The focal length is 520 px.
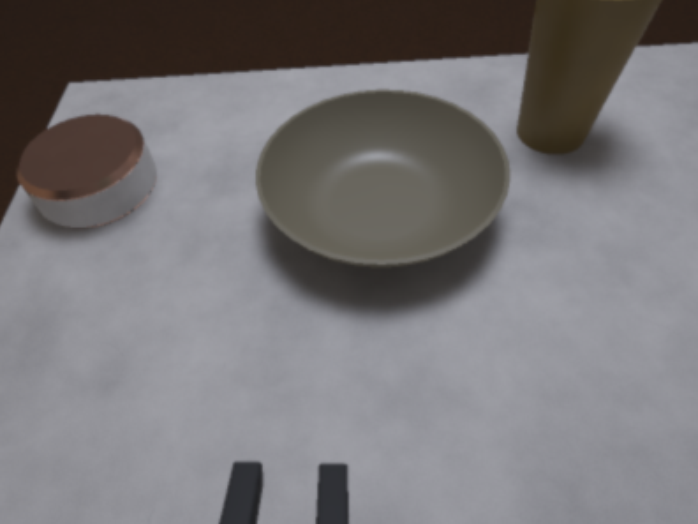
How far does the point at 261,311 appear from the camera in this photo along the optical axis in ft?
0.994

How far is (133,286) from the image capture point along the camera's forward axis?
318 millimetres

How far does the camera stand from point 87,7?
2.343 meters

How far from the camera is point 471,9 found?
2.176m

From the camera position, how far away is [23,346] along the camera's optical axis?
0.294 metres

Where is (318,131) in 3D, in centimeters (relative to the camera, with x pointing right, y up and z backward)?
(-2.2, 9.0, -36.6)

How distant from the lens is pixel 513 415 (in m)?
0.260

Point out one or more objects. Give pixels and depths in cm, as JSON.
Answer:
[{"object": "bowl", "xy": [383, 177], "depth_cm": 36.3}, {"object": "can", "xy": [87, 170], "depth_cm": 33.3}, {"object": "cup", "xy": [584, 37], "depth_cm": 30.2}]

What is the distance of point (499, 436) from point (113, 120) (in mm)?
322

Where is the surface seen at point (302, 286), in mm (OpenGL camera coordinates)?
(-28, -15, -313)

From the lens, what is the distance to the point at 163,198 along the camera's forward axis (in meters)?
0.365

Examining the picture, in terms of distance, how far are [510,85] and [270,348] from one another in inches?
11.51

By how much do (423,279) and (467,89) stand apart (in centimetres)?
19.5

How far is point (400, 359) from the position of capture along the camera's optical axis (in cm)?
28.1
